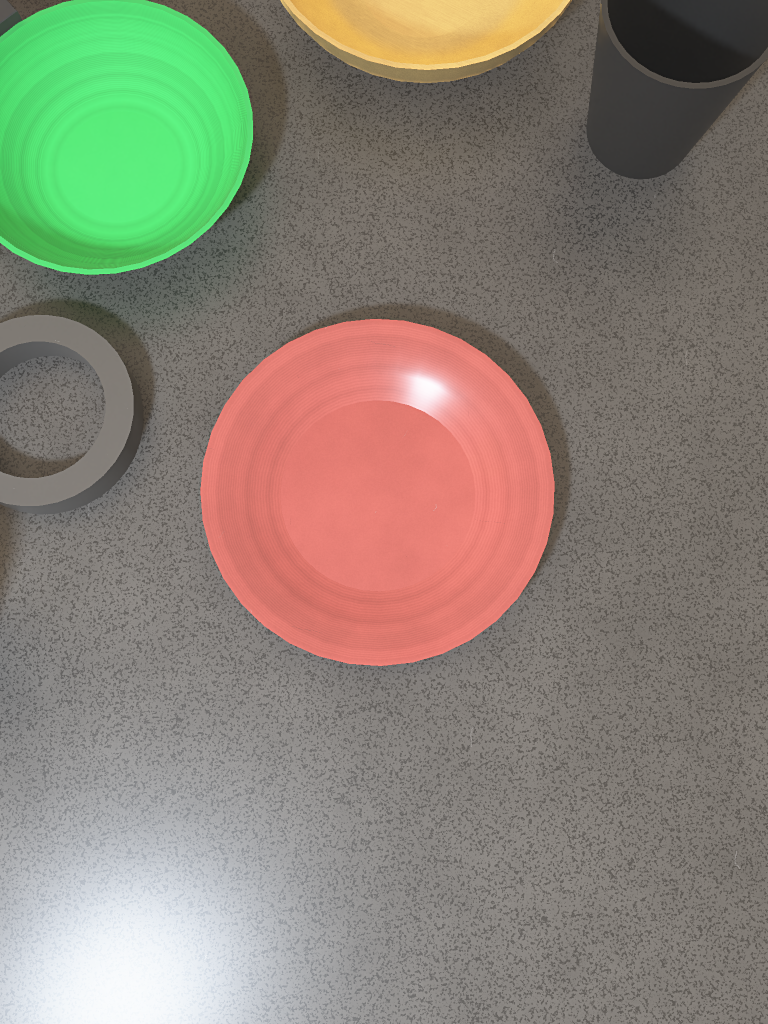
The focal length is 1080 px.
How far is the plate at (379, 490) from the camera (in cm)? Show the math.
True size ≈ 18.6 cm
Endpoints: (220, 570), (534, 413)
Size in pixels = √((534 − 220)² + (570 − 413)²) = 351 px
Distance = focal length × true size ÷ size in pixels = 1080 × 18.6 ÷ 351 = 57.2 cm
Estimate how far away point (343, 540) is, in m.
0.586
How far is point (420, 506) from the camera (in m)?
0.589
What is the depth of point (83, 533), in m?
0.591
